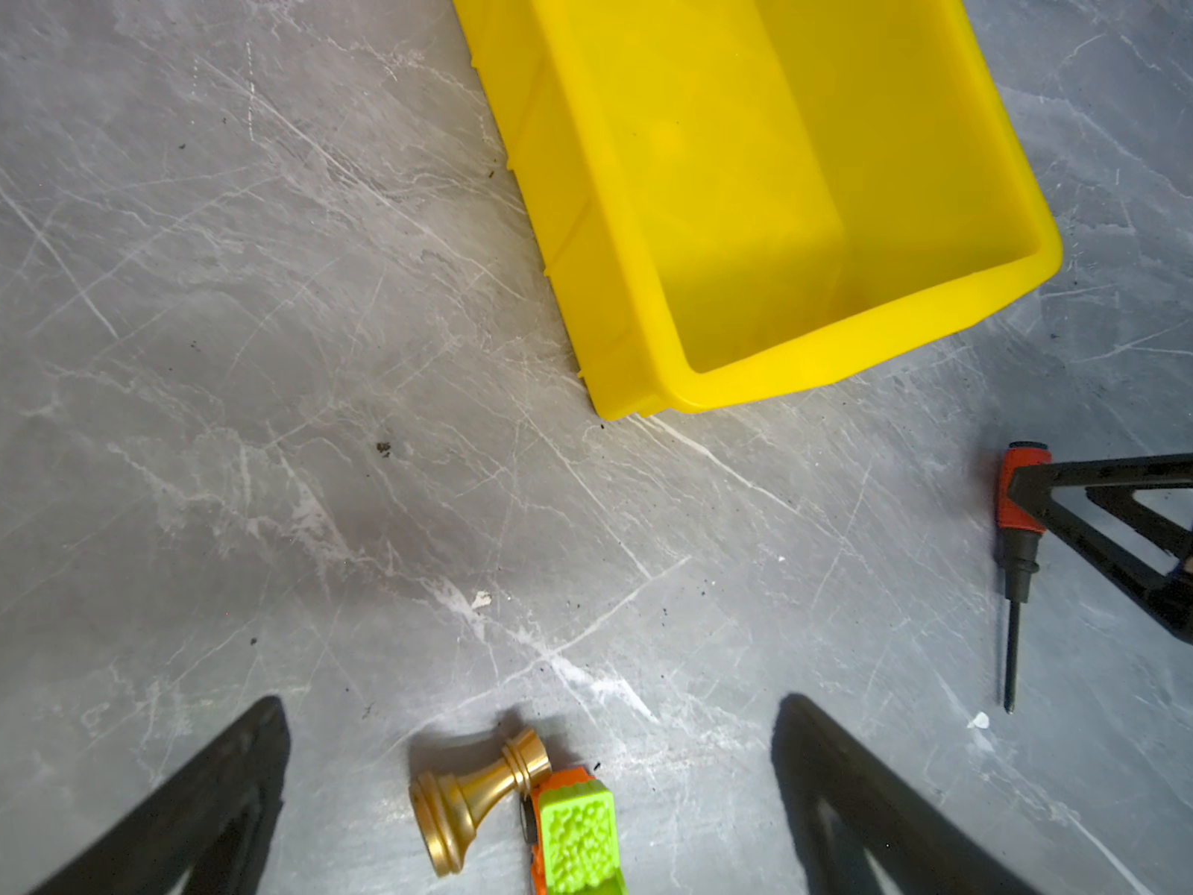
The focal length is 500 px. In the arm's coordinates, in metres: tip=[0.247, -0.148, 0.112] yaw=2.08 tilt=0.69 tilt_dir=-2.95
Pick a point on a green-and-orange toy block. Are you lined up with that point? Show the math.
Green-and-orange toy block: at (571, 835)
Spot straight below the gripper: (468, 634)
Error right in the picture ≈ 0.031 m
Error up in the picture ≈ -0.055 m
Picture right, in the arm's axes = (cos(yaw), sin(yaw)) = (cos(2.08), sin(2.08)) = (-0.487, 0.873)
Picture up, in the arm's axes = (-sin(yaw), cos(yaw)) = (-0.873, -0.487)
Move = error right × picture right + error up × picture up = 0.031 × (-0.487, 0.873) + (-0.055) × (-0.873, -0.487) = (0.033, 0.054) m
Target = tip + move = (0.247, -0.148) + (0.033, 0.054) = (0.280, -0.094) m
Distance to move = √(0.033² + 0.054²) = 0.063 m
Lined up (within 0.02 m)? 0.063 ≥ 0.02, so no
